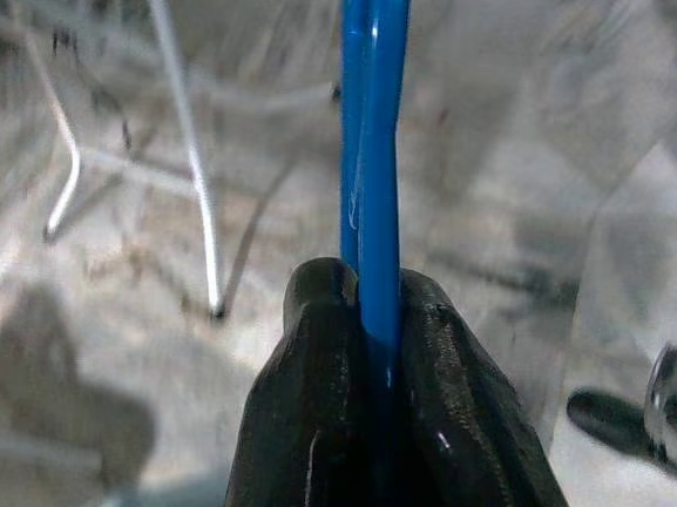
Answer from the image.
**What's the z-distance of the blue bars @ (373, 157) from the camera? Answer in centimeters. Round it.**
Approximately 7 centimeters.

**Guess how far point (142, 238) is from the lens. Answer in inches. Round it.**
Around 41 inches.

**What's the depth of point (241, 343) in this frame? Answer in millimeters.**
872 millimeters from the camera.

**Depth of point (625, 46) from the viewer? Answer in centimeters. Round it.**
The camera is 97 centimeters from point (625, 46).

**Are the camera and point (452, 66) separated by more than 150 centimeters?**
no

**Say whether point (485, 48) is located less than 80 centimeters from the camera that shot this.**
no

